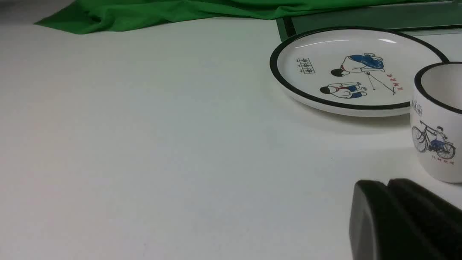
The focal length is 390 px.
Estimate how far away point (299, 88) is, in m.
0.41
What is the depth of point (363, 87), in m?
0.41
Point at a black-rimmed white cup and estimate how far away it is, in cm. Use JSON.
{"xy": [459, 123], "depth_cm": 25.5}
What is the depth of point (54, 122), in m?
0.40
